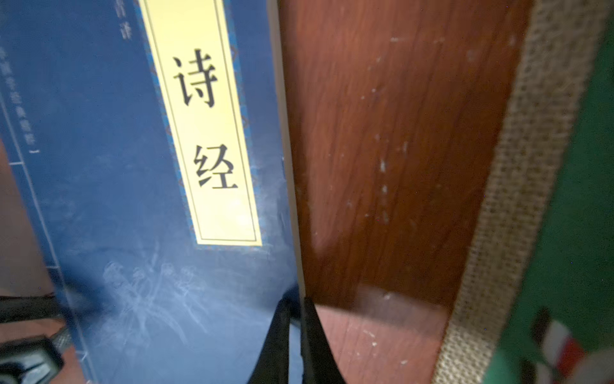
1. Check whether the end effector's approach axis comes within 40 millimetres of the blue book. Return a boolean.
false
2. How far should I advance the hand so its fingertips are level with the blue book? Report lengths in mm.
22
